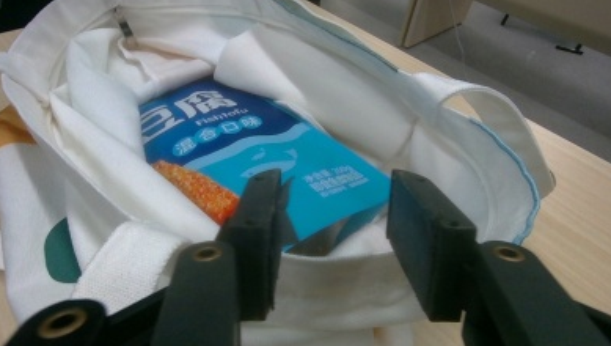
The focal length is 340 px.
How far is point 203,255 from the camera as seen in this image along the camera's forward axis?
0.068 meters

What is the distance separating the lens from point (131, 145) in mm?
185

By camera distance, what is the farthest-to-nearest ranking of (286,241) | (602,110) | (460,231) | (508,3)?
(602,110), (508,3), (286,241), (460,231)

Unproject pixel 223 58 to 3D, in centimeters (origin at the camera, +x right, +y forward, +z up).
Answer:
(-6.3, 26.4, 8.8)

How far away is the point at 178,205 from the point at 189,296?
97 millimetres

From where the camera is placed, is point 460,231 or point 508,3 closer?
point 460,231

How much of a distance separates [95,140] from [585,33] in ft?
5.752

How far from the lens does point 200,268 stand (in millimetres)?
63

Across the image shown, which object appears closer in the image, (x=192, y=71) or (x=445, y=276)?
(x=445, y=276)

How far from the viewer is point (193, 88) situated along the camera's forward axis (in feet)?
0.869

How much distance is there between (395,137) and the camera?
0.244 metres

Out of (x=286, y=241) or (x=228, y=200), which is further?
(x=228, y=200)

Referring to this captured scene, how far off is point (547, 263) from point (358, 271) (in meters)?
0.226

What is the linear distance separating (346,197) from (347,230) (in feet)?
0.059

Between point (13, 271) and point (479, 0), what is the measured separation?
1.836 m

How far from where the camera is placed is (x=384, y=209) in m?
0.183

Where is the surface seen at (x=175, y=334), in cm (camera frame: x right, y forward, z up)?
(-1.9, 4.9, -2.3)

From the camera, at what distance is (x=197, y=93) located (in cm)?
25.7

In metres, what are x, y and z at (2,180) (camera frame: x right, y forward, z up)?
(-0.177, 0.197, -0.004)

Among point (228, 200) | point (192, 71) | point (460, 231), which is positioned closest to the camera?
point (460, 231)

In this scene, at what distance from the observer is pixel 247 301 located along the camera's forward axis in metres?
0.074

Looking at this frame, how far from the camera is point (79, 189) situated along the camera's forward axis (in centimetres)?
15.9

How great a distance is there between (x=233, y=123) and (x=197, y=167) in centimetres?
4.7
